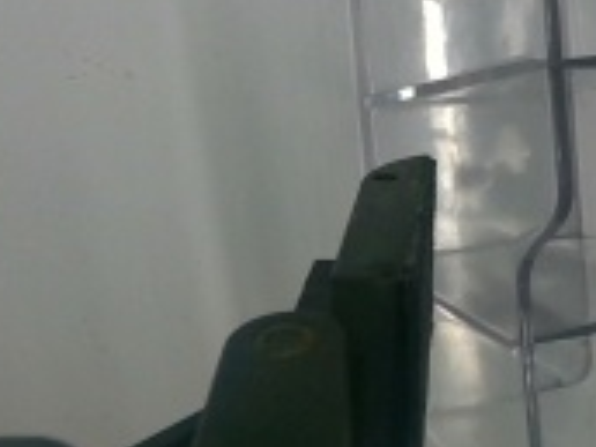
What's the z-distance of the spot at (486,365) from the camera? Its depth is about 19.6 cm.
What's the z-distance of the spot at (119,285) from the camera? Its depth is about 18.1 cm.
What's the z-distance of the spot at (147,192) from the camera? Its depth is about 18.0 cm.
